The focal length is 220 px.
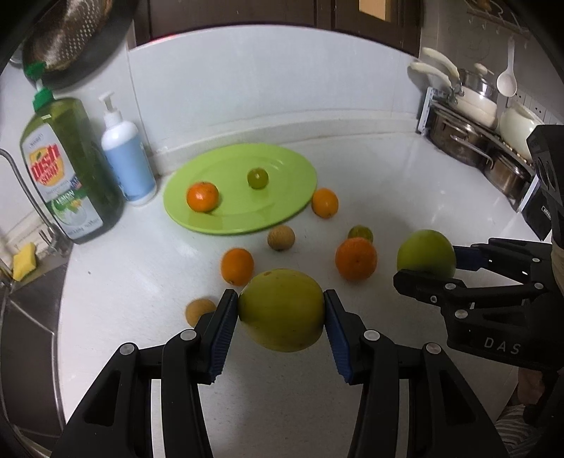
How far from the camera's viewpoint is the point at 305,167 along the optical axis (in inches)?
12.20

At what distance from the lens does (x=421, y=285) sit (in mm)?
115

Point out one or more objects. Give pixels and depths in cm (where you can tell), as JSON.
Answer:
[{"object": "pump dispenser", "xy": [127, 158], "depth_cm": 23.0}, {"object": "dish-soap bottle", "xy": [67, 169]}, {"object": "white table", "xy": [387, 183], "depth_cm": 32.2}, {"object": "ladle", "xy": [508, 77]}]

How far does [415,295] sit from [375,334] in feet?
0.227

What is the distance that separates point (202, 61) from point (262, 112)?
155mm

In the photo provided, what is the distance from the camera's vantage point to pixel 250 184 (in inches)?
11.35

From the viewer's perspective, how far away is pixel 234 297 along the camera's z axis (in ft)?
0.356

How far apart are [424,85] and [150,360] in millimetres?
791

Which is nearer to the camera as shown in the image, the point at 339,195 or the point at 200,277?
the point at 200,277

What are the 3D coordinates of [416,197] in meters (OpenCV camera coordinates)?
(0.225, -0.069, 0.300)

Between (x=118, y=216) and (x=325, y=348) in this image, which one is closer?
(x=325, y=348)

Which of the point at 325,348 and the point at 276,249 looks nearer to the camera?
the point at 325,348

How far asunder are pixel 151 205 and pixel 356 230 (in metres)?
0.294

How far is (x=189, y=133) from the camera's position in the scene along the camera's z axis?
0.331 metres

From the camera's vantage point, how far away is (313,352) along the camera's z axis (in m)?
0.160

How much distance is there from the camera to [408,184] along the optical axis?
32.4 centimetres

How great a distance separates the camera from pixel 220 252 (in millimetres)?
232

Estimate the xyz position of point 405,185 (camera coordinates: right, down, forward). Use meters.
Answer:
(0.217, -0.092, 0.319)
